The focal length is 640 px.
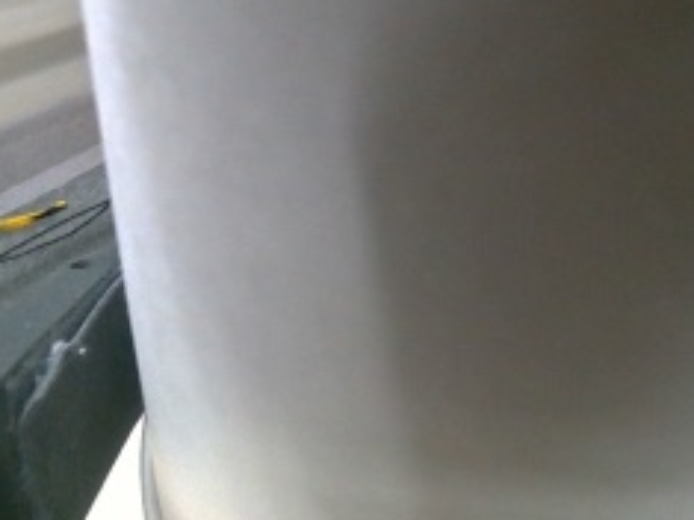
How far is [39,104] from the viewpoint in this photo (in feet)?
5.292

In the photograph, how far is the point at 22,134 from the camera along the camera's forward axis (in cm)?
179.7

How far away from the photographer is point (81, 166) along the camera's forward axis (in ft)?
5.874

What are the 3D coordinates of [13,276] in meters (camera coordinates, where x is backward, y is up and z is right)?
(-1.464, -0.036, -0.754)

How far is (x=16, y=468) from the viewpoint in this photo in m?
0.069

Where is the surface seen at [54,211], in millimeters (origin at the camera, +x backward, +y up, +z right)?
(-1638, 125, -742)

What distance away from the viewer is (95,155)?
1832mm

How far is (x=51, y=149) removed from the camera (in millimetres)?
1820

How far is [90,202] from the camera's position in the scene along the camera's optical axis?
1.680m

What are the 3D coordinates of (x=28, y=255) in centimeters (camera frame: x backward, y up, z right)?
(-152.1, 1.2, -74.9)

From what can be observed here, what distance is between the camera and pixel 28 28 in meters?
1.456

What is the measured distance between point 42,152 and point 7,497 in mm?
1949

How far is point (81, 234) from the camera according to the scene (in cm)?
159.3
